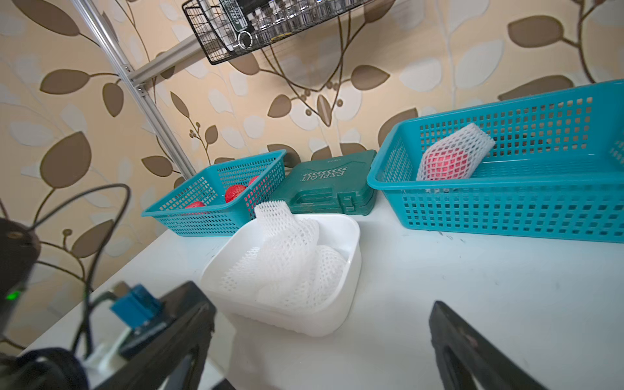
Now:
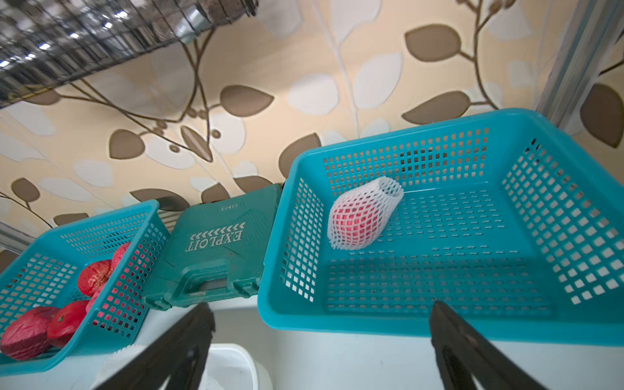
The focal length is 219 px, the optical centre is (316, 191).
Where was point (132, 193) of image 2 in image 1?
[268, 146]
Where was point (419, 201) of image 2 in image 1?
[509, 167]
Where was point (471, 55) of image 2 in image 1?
[574, 41]
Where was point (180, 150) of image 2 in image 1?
[312, 114]
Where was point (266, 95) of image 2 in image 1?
[385, 73]
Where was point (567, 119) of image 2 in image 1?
out of view
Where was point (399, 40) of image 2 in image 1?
[502, 30]
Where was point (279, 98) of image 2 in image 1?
[393, 76]
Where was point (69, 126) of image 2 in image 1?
[255, 90]
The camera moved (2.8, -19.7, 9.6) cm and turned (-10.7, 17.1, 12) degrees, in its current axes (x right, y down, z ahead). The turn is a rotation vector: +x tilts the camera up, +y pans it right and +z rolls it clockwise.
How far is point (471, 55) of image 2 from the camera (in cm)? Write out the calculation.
In image 1: (574, 41)
Lens distortion: small, but non-square pixels can throw off triangulation
Depth ≈ 31.2 cm
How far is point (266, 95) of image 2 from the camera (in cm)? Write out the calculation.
In image 1: (385, 73)
Lens distortion: small, but non-square pixels can throw off triangulation
Depth ≈ 34.2 cm
